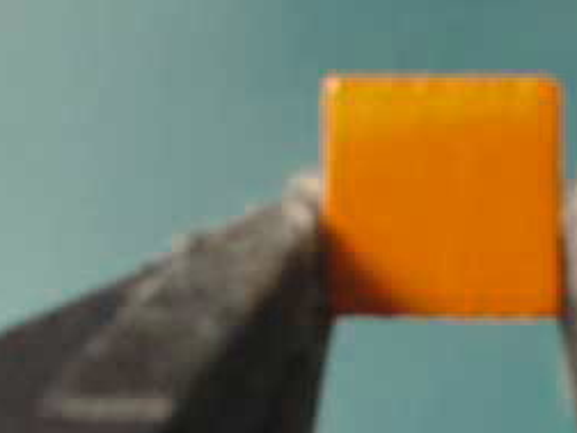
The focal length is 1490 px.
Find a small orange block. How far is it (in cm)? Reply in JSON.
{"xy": [443, 166], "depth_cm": 14.5}
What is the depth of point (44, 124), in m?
0.299
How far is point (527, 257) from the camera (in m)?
0.146
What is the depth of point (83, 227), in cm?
28.9
